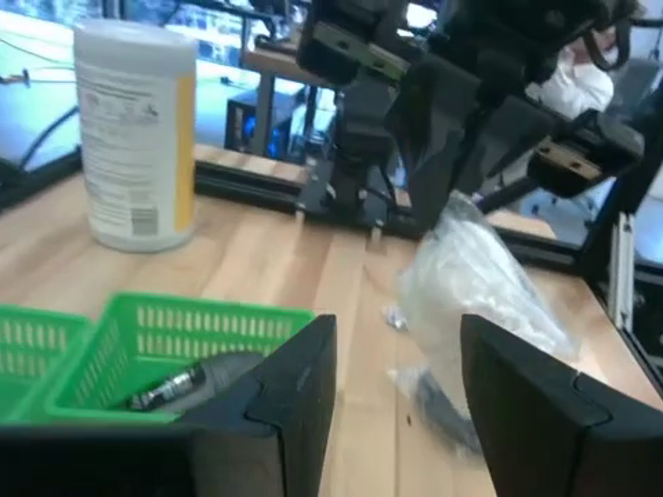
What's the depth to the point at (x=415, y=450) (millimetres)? ~332 mm
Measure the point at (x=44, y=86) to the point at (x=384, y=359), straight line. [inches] ~160.0 in
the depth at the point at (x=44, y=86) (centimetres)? ~354.6 cm
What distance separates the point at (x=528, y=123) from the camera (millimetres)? ~209 mm
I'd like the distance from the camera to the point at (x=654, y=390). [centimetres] ~43.4 cm
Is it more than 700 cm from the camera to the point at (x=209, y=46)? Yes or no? No
